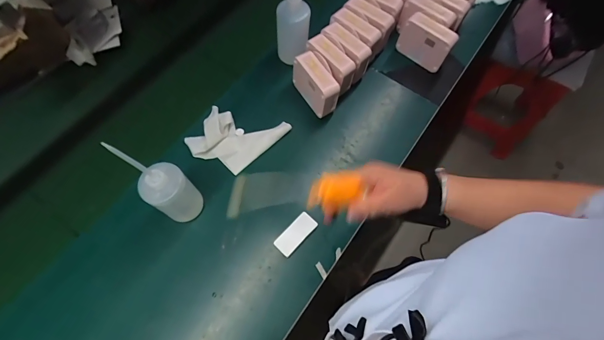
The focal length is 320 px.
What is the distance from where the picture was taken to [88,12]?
31.05 inches

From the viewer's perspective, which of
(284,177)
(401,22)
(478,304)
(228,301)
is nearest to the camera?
(478,304)

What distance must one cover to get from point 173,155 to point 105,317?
340 millimetres

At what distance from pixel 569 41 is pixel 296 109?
0.80 metres

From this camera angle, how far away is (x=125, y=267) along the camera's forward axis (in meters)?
0.64

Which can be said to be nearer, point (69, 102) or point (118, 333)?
point (118, 333)

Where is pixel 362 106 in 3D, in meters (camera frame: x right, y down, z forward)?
(0.146, -0.152, 0.760)

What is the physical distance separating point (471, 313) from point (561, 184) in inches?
10.85

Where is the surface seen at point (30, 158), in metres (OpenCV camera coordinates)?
(-0.713, -0.030, 0.830)

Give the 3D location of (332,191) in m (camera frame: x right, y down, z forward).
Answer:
(0.038, 0.027, 0.394)

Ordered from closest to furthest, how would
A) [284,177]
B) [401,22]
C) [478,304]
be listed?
[478,304] → [284,177] → [401,22]

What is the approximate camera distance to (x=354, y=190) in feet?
1.31

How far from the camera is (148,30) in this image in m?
0.85

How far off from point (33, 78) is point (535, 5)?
1345mm

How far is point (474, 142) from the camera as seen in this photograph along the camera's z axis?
1472 mm

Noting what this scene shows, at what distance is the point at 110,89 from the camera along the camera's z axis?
849 mm

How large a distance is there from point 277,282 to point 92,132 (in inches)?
26.17

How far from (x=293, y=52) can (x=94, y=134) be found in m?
0.59

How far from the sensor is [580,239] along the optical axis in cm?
24.6

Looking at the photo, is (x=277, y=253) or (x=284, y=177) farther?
(x=284, y=177)

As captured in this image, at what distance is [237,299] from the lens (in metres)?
0.59

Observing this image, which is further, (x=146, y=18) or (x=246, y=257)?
(x=146, y=18)

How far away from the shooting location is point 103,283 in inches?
24.64
